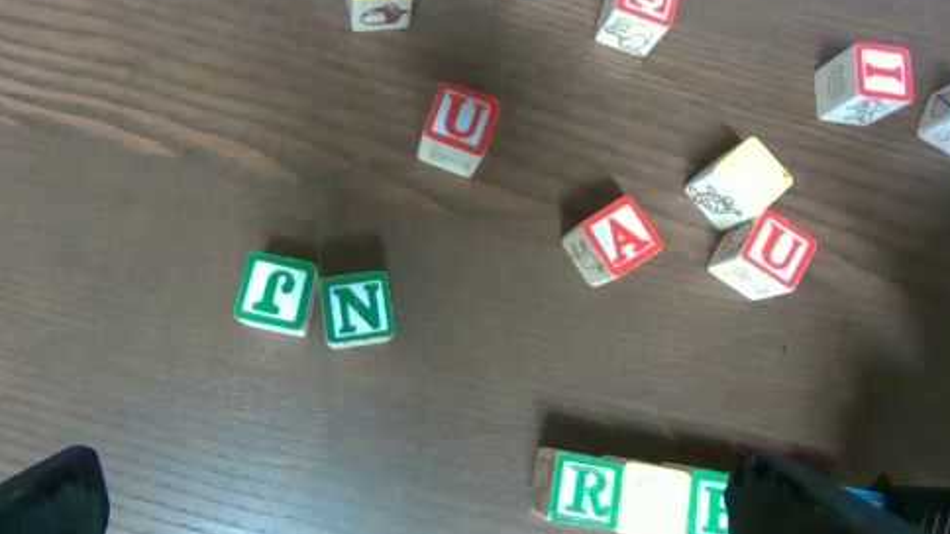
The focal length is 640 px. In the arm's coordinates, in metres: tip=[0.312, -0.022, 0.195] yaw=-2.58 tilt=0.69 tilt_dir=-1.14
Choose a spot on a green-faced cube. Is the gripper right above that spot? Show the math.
Green-faced cube: pixel (277, 281)
Where the gripper would land: (357, 434)
Offset right in the image ≈ -0.037 m
Offset up in the image ≈ 0.063 m
Image right, in the arm's axes = (cos(yaw), sin(yaw)) = (cos(-2.58), sin(-2.58)) = (-0.846, -0.533)
Image up, in the arm's axes = (-sin(yaw), cos(yaw)) = (0.533, -0.846)
Move = offset right * image right + offset up * image up = -0.037 * (-0.846, -0.533) + 0.063 * (0.533, -0.846) = (0.065, -0.034) m
Target = tip + move = (0.312, -0.022) + (0.065, -0.034) = (0.377, -0.056) m
Distance to move = sqrt(0.065^2 + (-0.034)^2) = 0.073 m
Lined up (within 0.02 m)? 0.073 >= 0.02, so no
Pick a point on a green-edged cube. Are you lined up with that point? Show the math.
Green-edged cube: pixel (709, 515)
Where the gripper would land: (357, 434)
Offset right in the image ≈ 0.149 m
Offset up in the image ≈ -0.032 m
Image right, in the arm's axes = (cos(yaw), sin(yaw)) = (cos(-2.58), sin(-2.58)) = (-0.846, -0.533)
Image up, in the arm's axes = (-sin(yaw), cos(yaw)) = (0.533, -0.846)
Move = offset right * image right + offset up * image up = 0.149 * (-0.846, -0.533) + (-0.032) * (0.533, -0.846) = (-0.143, -0.052) m
Target = tip + move = (0.312, -0.022) + (-0.143, -0.052) = (0.169, -0.074) m
Distance to move = sqrt((-0.143)^2 + (-0.052)^2) = 0.152 m
Lined up (within 0.02 m)? 0.152 >= 0.02, so no
